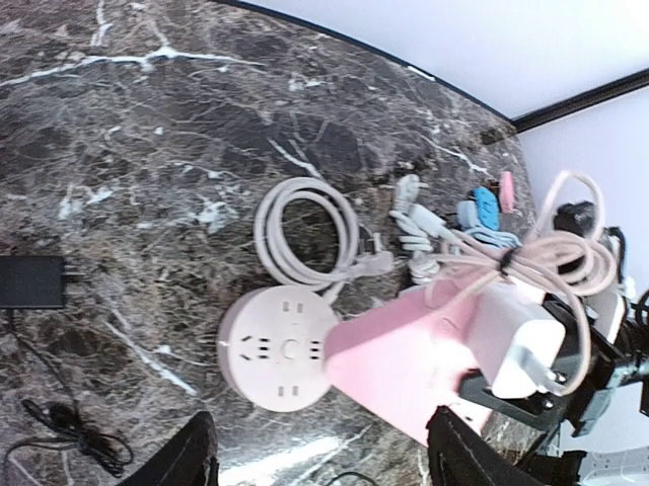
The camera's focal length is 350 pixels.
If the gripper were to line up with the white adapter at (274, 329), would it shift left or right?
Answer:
Left
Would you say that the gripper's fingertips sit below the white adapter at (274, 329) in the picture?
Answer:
Yes
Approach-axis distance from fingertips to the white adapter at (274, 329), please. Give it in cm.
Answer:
14.4 cm
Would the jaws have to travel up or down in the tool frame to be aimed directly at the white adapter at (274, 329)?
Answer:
Down
